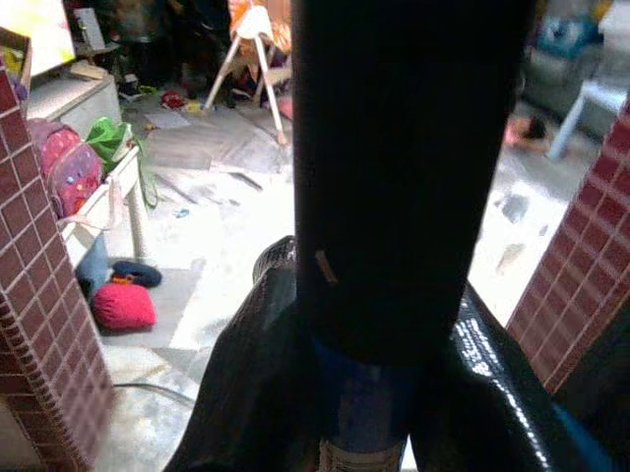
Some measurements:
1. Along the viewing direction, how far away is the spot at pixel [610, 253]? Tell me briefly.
The range from the camera to the spot at pixel [610, 253] is 603mm.
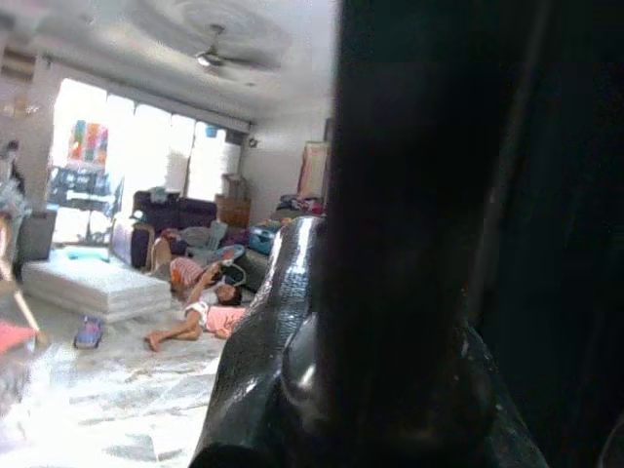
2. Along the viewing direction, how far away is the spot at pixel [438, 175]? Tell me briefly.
The range from the camera to the spot at pixel [438, 175] is 63mm.
